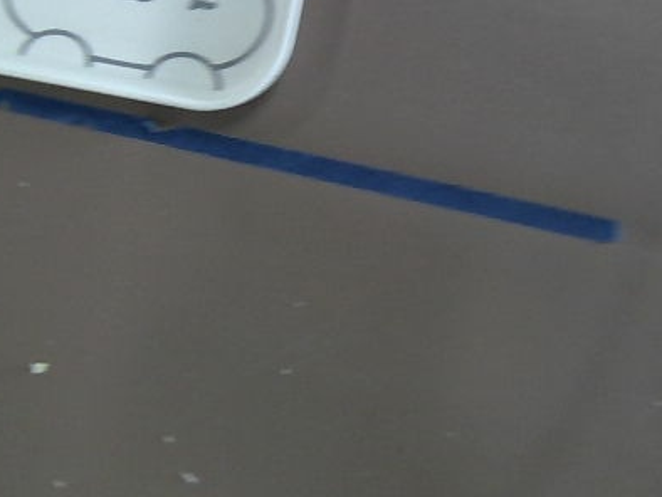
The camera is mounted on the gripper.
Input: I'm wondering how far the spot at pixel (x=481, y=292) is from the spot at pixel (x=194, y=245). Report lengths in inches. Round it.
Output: That's roughly 5 inches.
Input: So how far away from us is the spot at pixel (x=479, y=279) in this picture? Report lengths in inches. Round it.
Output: Looks like 12 inches.
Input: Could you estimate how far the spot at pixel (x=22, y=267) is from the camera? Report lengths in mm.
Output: Approximately 337 millimetres.
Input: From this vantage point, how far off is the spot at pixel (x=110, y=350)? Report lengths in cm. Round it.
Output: I'd estimate 33 centimetres.
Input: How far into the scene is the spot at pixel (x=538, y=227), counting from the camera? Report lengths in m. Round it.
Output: The camera is 0.30 metres from the spot at pixel (x=538, y=227).
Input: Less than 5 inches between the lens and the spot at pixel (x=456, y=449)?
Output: nope
